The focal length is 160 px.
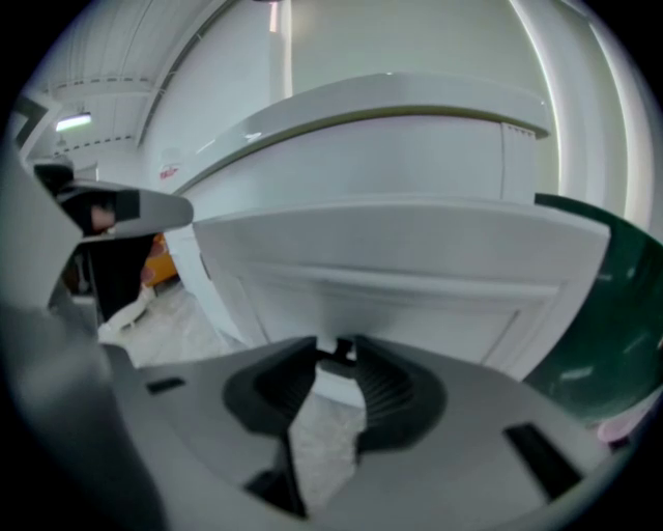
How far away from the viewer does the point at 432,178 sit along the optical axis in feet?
0.459

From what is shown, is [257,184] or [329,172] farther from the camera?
[257,184]

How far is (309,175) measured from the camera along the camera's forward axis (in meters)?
0.189

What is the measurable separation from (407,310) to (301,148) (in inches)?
8.54

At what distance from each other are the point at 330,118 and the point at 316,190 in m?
0.089

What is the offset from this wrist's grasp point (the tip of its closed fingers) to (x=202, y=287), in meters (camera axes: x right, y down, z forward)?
(-0.492, 0.042, 0.376)

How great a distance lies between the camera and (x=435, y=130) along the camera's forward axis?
116 millimetres

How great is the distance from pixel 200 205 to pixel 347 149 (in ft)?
1.252

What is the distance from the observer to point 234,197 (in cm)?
25.3

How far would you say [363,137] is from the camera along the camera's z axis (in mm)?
146

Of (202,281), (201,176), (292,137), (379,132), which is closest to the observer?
(379,132)

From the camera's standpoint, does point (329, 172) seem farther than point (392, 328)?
Yes

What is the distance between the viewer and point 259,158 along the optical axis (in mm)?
201

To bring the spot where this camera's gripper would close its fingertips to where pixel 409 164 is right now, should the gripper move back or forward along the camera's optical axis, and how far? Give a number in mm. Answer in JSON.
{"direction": "forward", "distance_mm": 36}

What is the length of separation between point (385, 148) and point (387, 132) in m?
0.019

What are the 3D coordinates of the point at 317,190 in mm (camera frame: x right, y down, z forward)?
(-22, -95, 194)

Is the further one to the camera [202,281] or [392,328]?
[202,281]

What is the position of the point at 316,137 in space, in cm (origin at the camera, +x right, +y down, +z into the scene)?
(-2.3, -15.6, 16.3)

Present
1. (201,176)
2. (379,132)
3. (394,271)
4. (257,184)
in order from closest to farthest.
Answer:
(394,271)
(379,132)
(257,184)
(201,176)

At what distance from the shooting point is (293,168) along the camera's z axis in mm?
191

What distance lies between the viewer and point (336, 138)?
6.17 inches

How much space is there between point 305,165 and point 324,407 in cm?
68.2

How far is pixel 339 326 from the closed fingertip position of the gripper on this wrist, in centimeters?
1.3

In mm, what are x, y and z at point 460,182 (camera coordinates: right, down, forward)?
(135, -86, 129)

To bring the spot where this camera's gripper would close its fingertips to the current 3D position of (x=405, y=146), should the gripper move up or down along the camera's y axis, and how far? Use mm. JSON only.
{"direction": "up", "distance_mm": 177}

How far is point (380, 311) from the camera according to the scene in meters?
0.096
